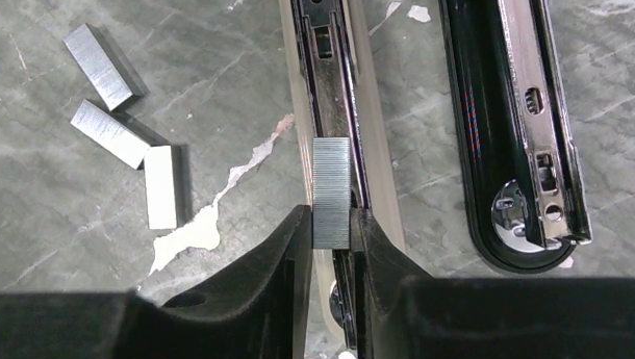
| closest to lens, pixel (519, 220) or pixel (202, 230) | pixel (519, 220) |
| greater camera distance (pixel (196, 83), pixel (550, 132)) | pixel (196, 83) |
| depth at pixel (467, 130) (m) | 0.17 |
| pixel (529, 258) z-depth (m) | 0.17 |
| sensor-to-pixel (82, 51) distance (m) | 0.19 |
